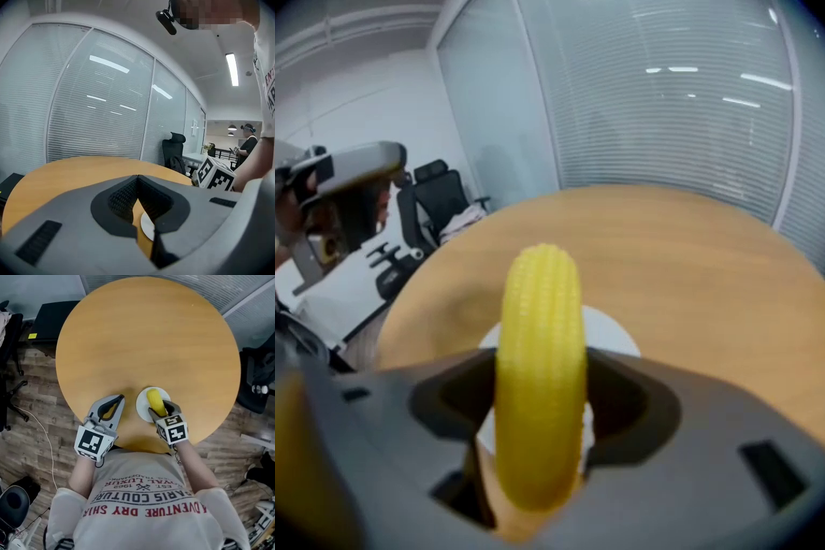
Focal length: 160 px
1. How far away from the viewer does point column 646, row 248 sit (meters)? Leave out the unit.
0.255
2. From where this photo was taken, how far away is point column 661, row 305 (meters)? Leave out the unit.
0.166
3. Camera-to-yellow corn cob located at column 539, row 364 range (meters)? Leave out the unit.
0.075
